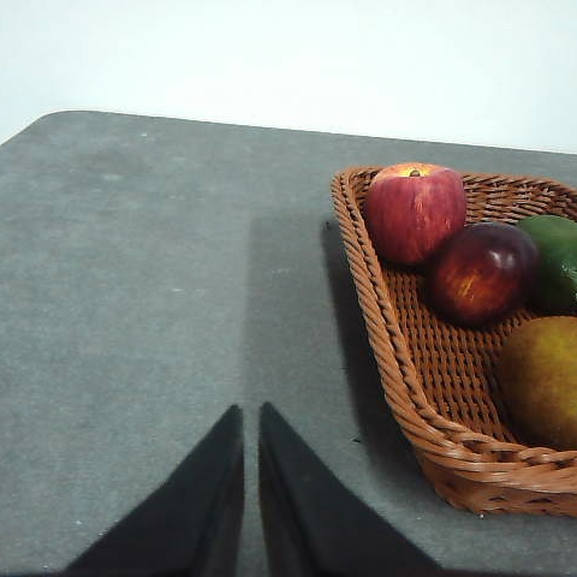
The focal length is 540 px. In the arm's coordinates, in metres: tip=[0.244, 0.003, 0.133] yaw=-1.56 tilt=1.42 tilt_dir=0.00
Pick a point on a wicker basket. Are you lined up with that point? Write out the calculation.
Wicker basket: at (422, 398)
Going straight down, the gripper lands: below the image
Offset right in the image ≈ 0.067 m
Offset up in the image ≈ 0.068 m
Image right, in the arm's axes = (cos(yaw), sin(yaw)) = (cos(-1.56), sin(-1.56)) = (0.011, -1.000)
Image up, in the arm's axes = (-sin(yaw), cos(yaw)) = (1.000, 0.011)
Move = offset right × image right + offset up × image up = 0.067 × (0.011, -1.000) + 0.068 × (1.000, 0.011) = (0.069, -0.066) m
Target = tip + move = (0.244, 0.003) + (0.069, -0.066) = (0.313, -0.063) m
Distance to move = √(0.069² + (-0.066)²) = 0.095 m
Lined up (within 0.02 m)? 0.095 ≥ 0.02, so no
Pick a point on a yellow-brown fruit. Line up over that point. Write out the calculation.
Yellow-brown fruit: at (565, 382)
Going straight down, the gripper lands: below the image
Offset right in the image ≈ 0.144 m
Offset up in the image ≈ 0.103 m
Image right, in the arm's axes = (cos(yaw), sin(yaw)) = (cos(-1.56), sin(-1.56)) = (0.011, -1.000)
Image up, in the arm's axes = (-sin(yaw), cos(yaw)) = (1.000, 0.011)
Move = offset right × image right + offset up × image up = 0.144 × (0.011, -1.000) + 0.103 × (1.000, 0.011) = (0.105, -0.143) m
Target = tip + move = (0.244, 0.003) + (0.105, -0.143) = (0.349, -0.140) m
Distance to move = √(0.105² + (-0.143)²) = 0.177 m
Lined up to begin with (within 0.02 m)? 0.177 ≥ 0.02, so no
